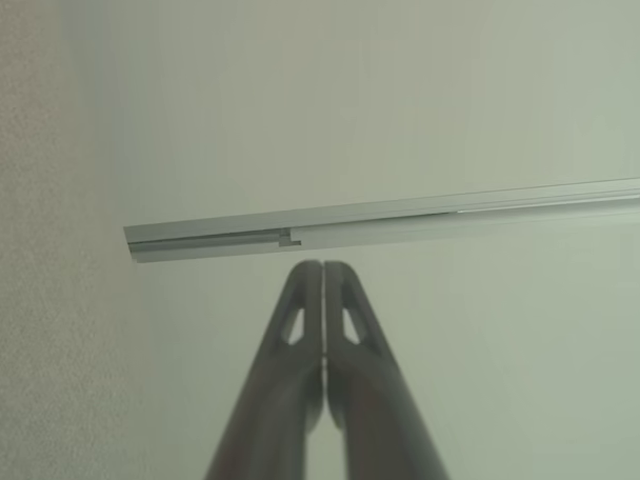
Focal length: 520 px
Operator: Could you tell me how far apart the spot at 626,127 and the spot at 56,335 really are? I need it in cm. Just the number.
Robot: 79.8
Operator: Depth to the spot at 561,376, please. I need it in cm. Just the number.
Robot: 97.3
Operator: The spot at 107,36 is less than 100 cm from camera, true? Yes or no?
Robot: yes
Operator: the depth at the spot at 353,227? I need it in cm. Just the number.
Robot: 80.0
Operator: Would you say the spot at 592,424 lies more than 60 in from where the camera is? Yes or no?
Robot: no
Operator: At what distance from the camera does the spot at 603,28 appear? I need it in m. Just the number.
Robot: 0.681
